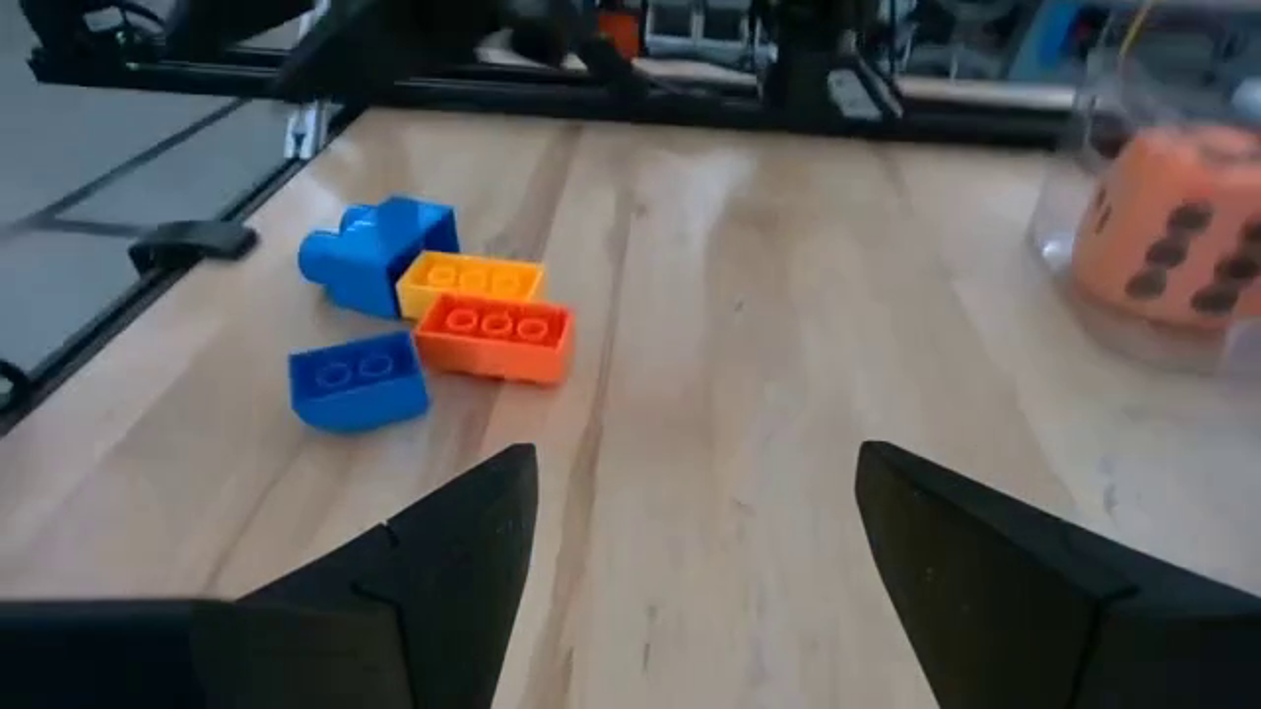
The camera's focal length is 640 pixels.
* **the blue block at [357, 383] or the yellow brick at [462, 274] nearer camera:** The blue block.
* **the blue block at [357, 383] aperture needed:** 5 centimeters.
